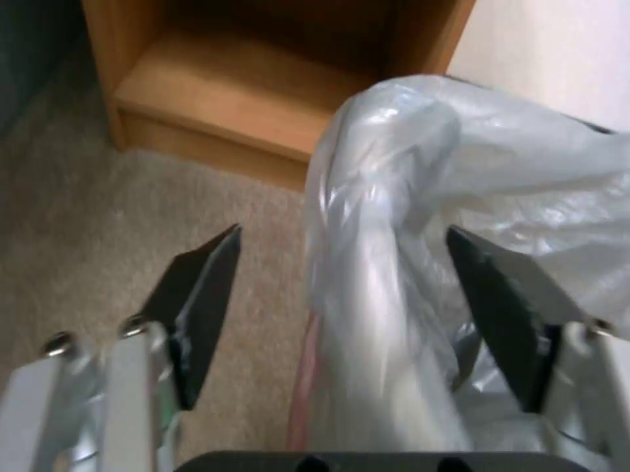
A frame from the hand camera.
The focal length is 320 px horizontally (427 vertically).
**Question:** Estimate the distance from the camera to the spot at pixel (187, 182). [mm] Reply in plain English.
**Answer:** Around 440 millimetres.

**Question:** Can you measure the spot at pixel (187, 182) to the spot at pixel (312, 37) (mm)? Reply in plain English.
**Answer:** ~306 millimetres

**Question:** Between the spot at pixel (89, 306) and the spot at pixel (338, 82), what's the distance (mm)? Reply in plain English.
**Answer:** I'd say 417 millimetres.

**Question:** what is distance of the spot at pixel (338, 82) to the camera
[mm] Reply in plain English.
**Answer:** The depth is 525 millimetres.

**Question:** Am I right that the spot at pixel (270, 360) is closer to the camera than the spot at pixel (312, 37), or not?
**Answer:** yes

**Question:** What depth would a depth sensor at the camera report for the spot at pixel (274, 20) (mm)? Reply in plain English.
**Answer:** Approximately 582 millimetres.

